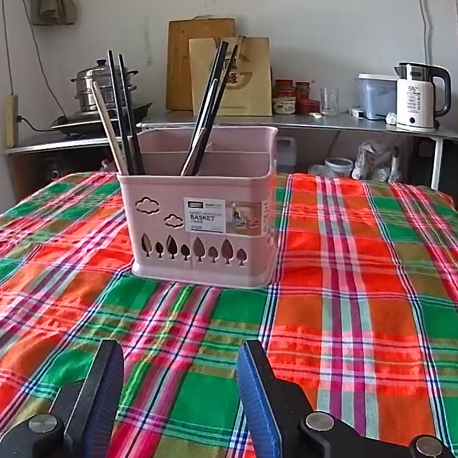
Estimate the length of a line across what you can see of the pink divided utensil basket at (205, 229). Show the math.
True span ≈ 14.4 cm
Opposite edges: (124, 206), (274, 206)
Span in pixels = 274 - 124 = 150 px
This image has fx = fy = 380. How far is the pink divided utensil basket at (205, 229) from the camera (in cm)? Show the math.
Distance from the camera = focal length * true span / span in pixels = 380 * 14.4 / 150 = 36.5 cm
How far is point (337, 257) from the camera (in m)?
0.39
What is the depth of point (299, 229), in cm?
45.7
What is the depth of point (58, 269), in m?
0.41
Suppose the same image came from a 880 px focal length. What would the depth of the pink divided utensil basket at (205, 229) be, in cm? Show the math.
Distance from the camera = focal length * true span / span in pixels = 880 * 14.4 / 150 = 84.5 cm
